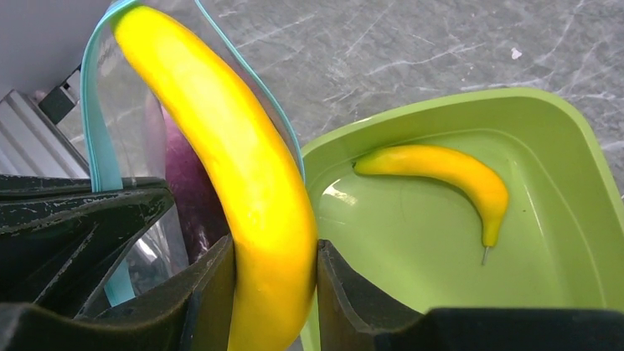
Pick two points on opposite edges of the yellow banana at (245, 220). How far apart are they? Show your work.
Actual size ≈ 13.1 cm
Endpoints: (181, 25), (287, 346)
Size in the image = sqrt((287 - 181)^2 + (346 - 25)^2) = 338 px
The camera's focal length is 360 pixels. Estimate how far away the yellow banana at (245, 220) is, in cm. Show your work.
Distance = focal length * actual size / size in the image = 360 * 13.1 / 338 = 14.0 cm
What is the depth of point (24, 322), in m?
0.03
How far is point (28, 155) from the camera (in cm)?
44.0
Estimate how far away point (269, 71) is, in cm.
41.8
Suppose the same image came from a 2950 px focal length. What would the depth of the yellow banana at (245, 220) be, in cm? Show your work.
Distance = focal length * actual size / size in the image = 2950 * 13.1 / 338 = 114.3 cm
